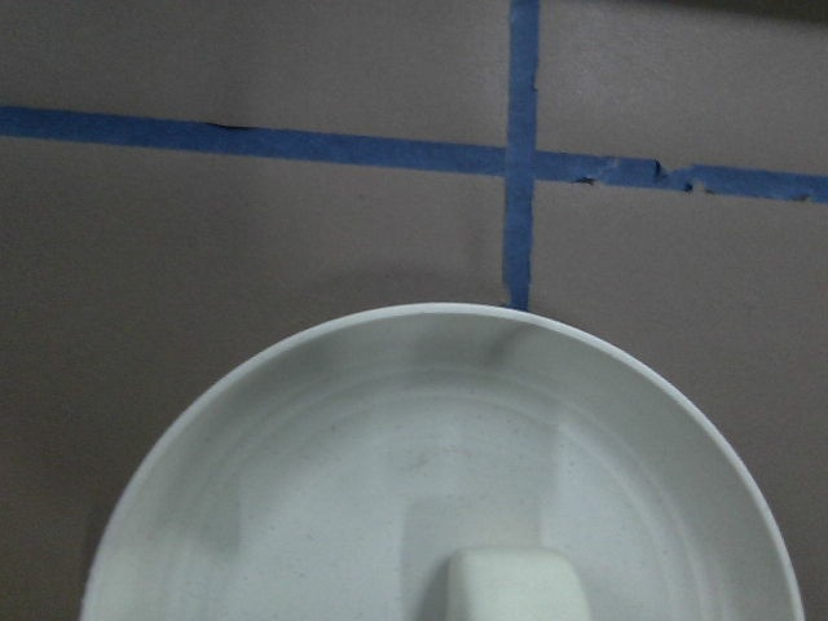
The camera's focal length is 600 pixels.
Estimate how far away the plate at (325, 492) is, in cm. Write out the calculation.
Actual size ≈ 17.2 cm
Edges: (142, 462), (741, 462)
Apparent size = 741 - 142 = 599 px
Distance from the camera = focal length × actual size / apparent size = 600 × 17.2 / 599 = 17.2 cm
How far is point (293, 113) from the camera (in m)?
0.199
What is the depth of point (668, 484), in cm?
18.6
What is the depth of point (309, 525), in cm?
18.5
